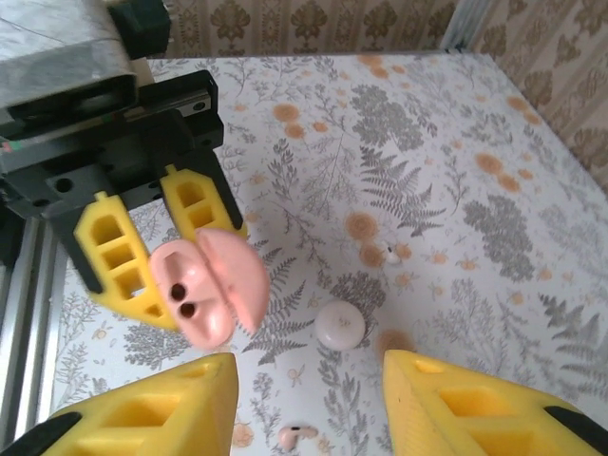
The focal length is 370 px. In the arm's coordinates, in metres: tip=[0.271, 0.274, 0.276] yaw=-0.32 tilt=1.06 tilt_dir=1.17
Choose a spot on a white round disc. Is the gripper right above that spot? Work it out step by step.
White round disc: pixel (339, 324)
Where the gripper would land: (261, 452)
Gap right in the image ≈ 0.067 m
Gap up in the image ≈ 0.104 m
Image right, in the arm's axes = (cos(yaw), sin(yaw)) = (cos(-0.32), sin(-0.32)) = (0.949, -0.315)
Image up, in the arm's axes = (-sin(yaw), cos(yaw)) = (0.315, 0.949)
Move = gap right × image right + gap up × image up = 0.067 × (0.949, -0.315) + 0.104 × (0.315, 0.949) = (0.096, 0.078) m
Target = tip + move = (0.271, 0.274) + (0.096, 0.078) = (0.367, 0.352) m
Distance to move = √(0.096² + 0.078²) = 0.124 m
Lined up (within 0.02 m)? 0.124 ≥ 0.02, so no
